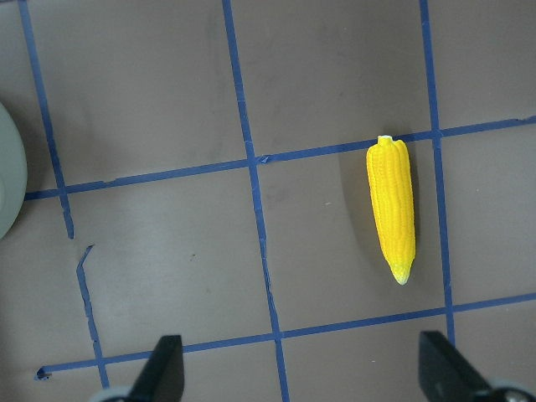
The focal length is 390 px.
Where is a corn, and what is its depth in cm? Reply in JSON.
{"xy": [388, 159], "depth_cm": 45.2}
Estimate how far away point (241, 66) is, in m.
0.475
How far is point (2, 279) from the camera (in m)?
0.512
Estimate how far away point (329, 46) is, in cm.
47.3
